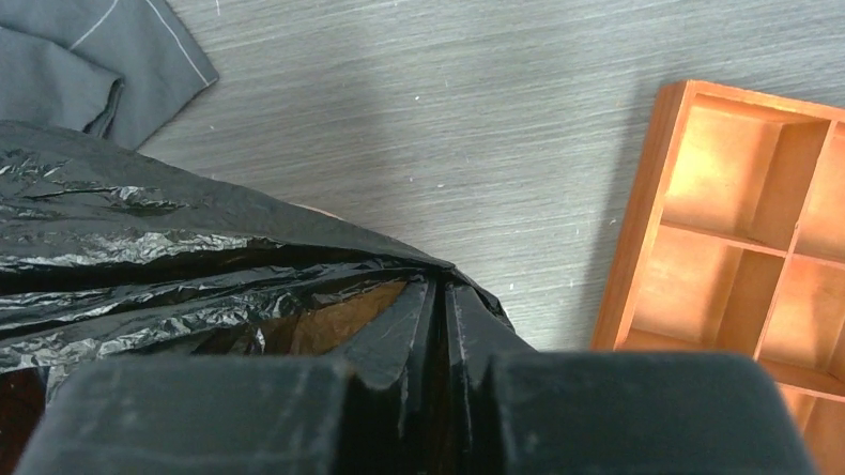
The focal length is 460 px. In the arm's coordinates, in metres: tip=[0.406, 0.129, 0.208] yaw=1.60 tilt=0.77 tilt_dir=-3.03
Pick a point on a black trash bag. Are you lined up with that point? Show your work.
Black trash bag: pixel (158, 258)
Where the gripper would land, going straight down: (463, 220)
Offset right in the image: about -0.065 m
Offset up in the image: about 0.014 m, after correcting for the viewing angle (in raw pixels, the point is below the landing spot)
Image right, in the arm's axes = (cos(yaw), sin(yaw)) = (cos(1.60), sin(1.60)) = (-0.029, 1.000)
Image up, in the arm's axes = (-sin(yaw), cos(yaw)) = (-1.000, -0.029)
Move = offset right * image right + offset up * image up = -0.065 * (-0.029, 1.000) + 0.014 * (-1.000, -0.029) = (-0.012, -0.065) m
New position = tip + move = (0.406, 0.129) + (-0.012, -0.065) = (0.394, 0.064) m
Distance to move = sqrt((-0.012)^2 + (-0.065)^2) = 0.066 m
Lined up (within 0.02 m)? 0.066 >= 0.02, so no
